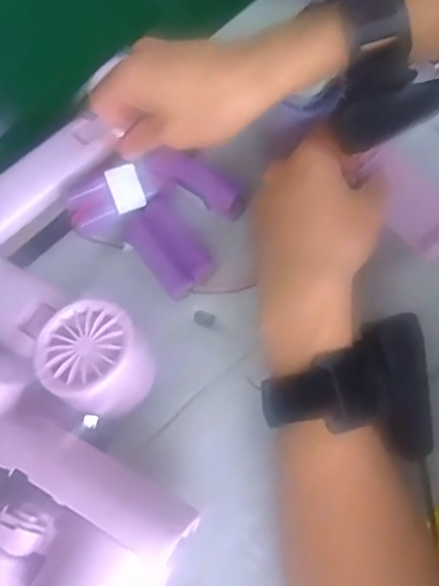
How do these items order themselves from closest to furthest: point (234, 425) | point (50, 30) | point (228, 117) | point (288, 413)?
point (288, 413), point (228, 117), point (234, 425), point (50, 30)

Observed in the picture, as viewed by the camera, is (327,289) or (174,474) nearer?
(327,289)

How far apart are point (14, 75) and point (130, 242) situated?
537 mm

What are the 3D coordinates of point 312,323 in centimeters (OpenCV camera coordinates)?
(4.6, 1.4, 28.3)

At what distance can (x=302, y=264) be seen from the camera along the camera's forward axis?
29.1 cm

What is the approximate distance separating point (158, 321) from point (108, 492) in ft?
0.369

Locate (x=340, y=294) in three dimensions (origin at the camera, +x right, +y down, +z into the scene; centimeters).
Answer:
(6.1, 0.0, 28.7)

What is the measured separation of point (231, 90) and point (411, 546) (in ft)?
0.805

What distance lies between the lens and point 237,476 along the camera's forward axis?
13.69 inches

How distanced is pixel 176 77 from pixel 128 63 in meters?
0.031

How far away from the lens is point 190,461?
1.134 feet

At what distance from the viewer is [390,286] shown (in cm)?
35.9

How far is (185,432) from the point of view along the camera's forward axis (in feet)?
1.154

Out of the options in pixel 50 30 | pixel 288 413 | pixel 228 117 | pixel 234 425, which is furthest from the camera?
pixel 50 30

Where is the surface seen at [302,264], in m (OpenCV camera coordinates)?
(0.042, -0.016, 0.291)

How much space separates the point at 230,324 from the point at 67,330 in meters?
0.102

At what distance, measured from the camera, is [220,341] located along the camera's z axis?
374mm

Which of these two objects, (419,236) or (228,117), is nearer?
(228,117)

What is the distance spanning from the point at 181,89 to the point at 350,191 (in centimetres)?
11.4

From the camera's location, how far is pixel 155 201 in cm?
39.1

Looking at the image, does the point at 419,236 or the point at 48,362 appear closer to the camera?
the point at 48,362

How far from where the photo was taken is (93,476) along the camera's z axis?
30.0cm

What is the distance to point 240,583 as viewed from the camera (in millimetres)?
326
